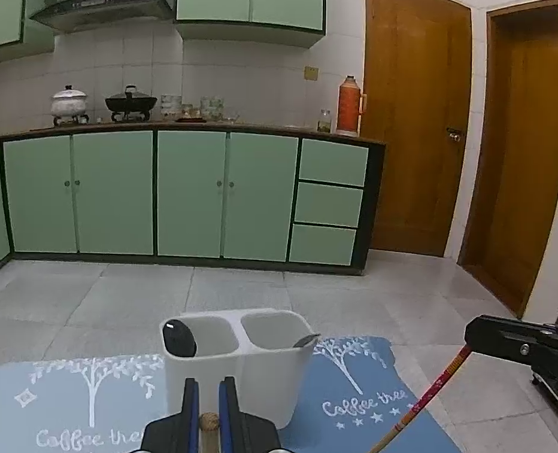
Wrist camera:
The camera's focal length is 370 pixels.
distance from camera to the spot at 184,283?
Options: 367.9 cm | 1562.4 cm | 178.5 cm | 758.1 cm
178.5 cm

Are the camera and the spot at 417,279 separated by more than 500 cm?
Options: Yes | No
No

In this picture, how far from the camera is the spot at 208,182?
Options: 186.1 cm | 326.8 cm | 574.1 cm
186.1 cm

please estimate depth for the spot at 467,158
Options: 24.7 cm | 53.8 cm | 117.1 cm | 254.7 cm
254.7 cm

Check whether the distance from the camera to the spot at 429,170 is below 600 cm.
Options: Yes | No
Yes

